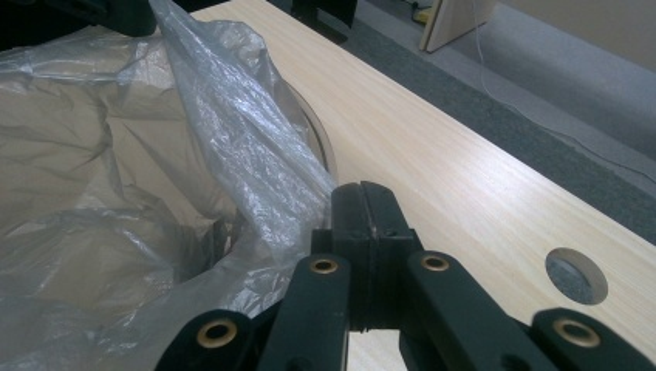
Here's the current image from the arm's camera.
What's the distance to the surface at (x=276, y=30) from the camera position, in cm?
46.9 cm
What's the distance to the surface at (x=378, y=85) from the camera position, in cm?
41.1 cm
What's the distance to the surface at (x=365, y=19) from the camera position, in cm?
177.2 cm
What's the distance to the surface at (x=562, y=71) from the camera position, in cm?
165.5 cm
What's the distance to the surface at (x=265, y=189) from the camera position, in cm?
13.4 cm
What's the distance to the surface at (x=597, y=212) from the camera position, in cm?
32.2 cm
